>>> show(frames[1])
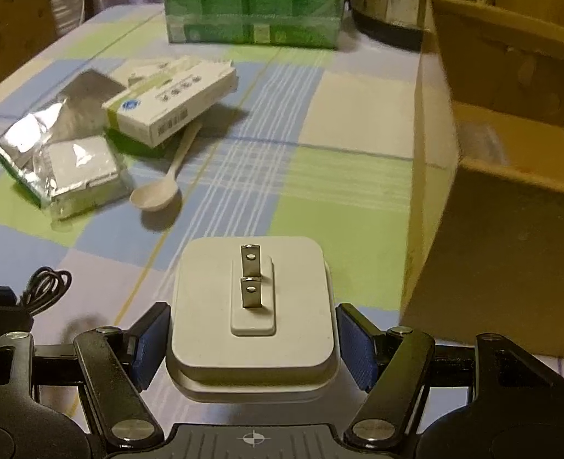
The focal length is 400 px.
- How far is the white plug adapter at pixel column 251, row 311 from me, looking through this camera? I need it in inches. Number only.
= 4.8
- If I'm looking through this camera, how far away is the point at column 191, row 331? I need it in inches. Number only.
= 4.7
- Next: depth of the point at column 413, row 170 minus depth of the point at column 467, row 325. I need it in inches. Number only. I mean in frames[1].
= 5.0
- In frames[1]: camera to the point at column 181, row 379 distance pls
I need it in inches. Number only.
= 4.6
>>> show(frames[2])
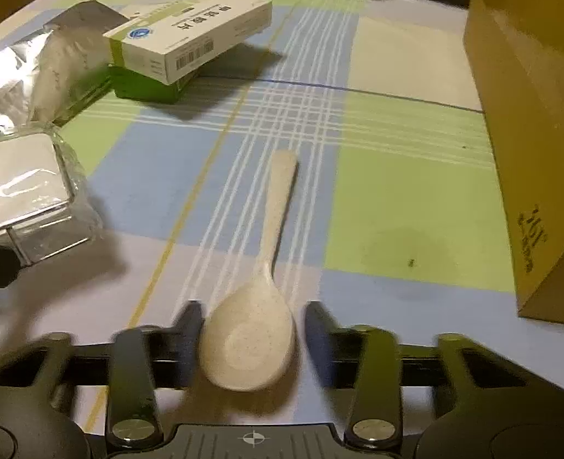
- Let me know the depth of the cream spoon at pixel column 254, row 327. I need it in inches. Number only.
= 5.7
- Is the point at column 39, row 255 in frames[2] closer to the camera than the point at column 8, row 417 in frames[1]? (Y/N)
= N
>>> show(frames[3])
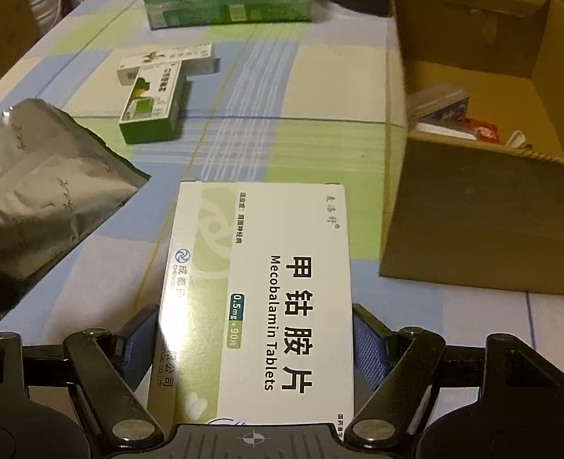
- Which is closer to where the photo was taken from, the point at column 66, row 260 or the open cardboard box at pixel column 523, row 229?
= open cardboard box at pixel column 523, row 229
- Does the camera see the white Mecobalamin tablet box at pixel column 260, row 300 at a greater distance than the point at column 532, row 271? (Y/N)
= N
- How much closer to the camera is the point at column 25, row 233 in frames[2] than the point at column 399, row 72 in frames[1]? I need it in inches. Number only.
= 14.0
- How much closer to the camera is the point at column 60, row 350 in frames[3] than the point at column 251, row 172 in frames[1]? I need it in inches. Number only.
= 10.6
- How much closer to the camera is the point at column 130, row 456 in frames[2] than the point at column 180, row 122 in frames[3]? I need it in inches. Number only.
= 14.6
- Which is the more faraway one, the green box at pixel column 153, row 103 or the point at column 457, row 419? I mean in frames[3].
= green box at pixel column 153, row 103
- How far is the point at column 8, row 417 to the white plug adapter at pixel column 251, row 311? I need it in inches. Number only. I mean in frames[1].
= 3.1
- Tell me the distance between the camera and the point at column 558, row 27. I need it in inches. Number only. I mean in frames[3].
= 13.7
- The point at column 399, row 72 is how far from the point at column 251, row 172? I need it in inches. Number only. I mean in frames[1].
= 11.2
